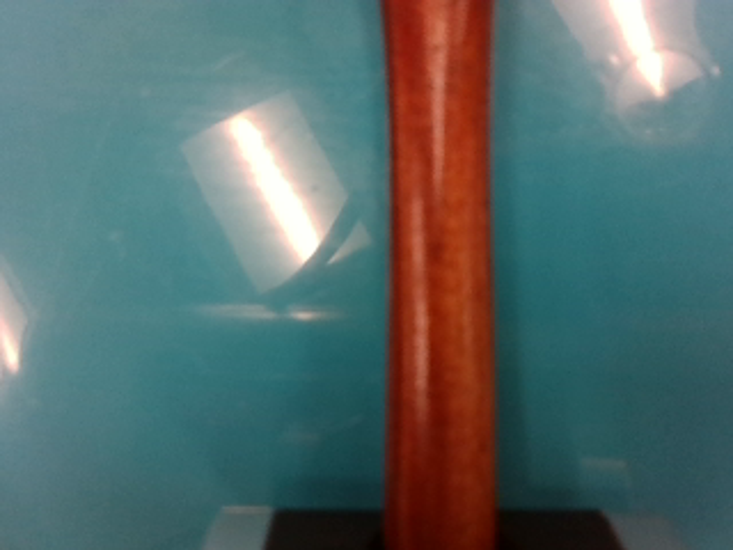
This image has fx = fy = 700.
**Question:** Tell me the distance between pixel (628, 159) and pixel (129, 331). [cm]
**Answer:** ~5.1 centimetres

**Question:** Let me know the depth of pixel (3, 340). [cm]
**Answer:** The depth is 7.0 centimetres.

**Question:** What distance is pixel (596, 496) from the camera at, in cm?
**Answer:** Somewhere near 6.8 centimetres.

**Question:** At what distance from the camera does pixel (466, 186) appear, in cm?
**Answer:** It's 6.3 centimetres away.

